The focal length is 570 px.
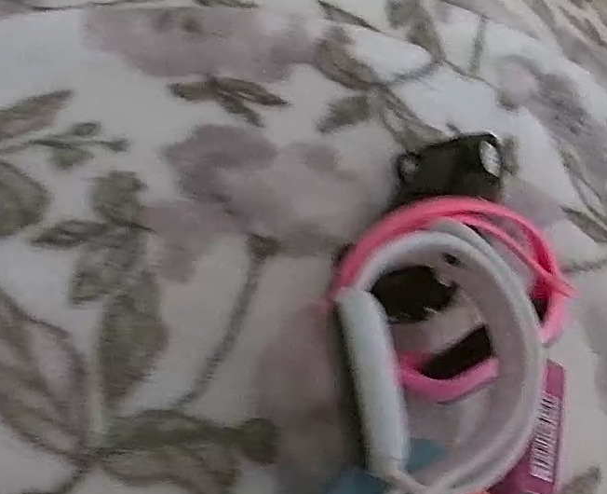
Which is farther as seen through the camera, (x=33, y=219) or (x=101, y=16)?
(x=101, y=16)

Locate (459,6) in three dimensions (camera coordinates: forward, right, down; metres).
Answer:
(0.267, 0.083, -0.125)

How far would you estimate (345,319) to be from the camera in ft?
0.376

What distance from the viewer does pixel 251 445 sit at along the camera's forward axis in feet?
0.452

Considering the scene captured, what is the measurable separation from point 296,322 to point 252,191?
0.043m

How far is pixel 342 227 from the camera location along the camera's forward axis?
0.178m

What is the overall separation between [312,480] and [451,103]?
15.2cm

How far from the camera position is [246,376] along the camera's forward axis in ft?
0.480

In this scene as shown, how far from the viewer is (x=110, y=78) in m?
0.182

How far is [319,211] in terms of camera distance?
0.179 metres

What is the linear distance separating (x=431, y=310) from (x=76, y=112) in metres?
0.122

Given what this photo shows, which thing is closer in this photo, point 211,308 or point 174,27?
point 211,308

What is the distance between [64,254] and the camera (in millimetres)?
148

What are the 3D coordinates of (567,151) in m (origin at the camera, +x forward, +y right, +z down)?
(0.234, 0.117, -0.049)

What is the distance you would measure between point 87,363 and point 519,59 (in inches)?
9.40

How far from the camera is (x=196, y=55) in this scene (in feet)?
0.628

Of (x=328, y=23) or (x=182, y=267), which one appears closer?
(x=182, y=267)

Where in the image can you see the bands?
(442,353)
